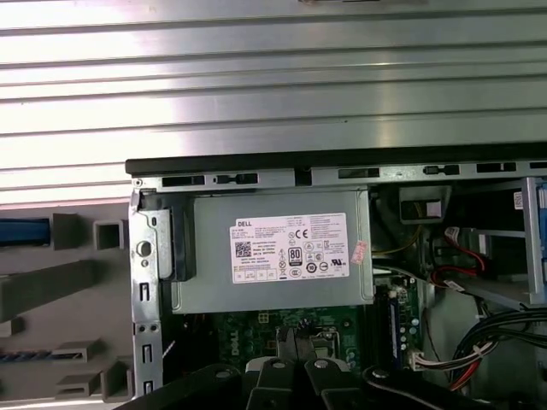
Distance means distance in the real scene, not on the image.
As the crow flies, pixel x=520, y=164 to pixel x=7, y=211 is 48 centimeters.
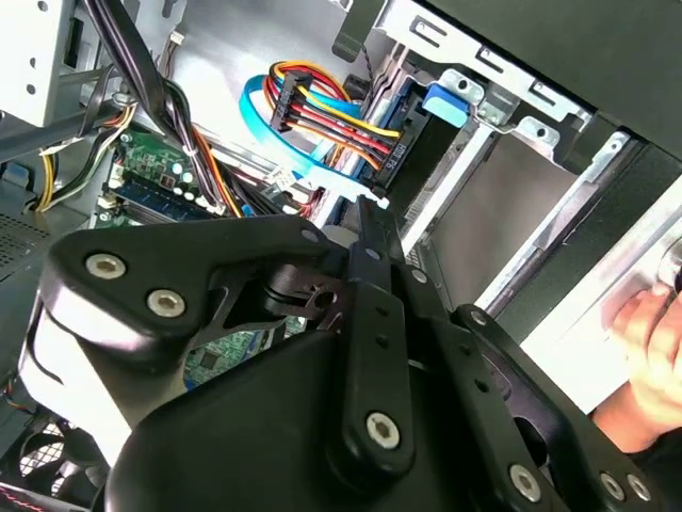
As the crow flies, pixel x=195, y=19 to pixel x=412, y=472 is 31 centimeters.
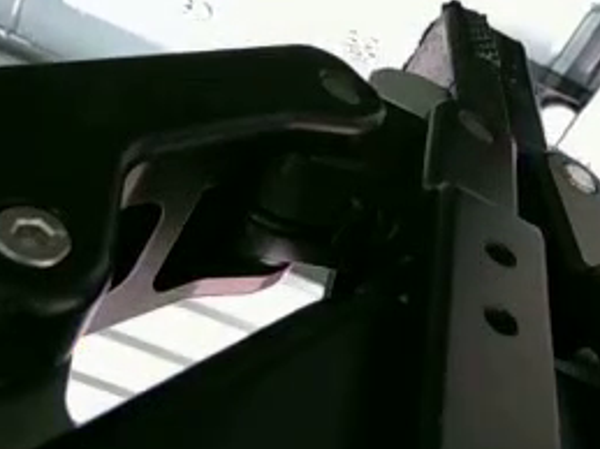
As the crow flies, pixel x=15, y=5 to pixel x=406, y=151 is 14 centimeters.
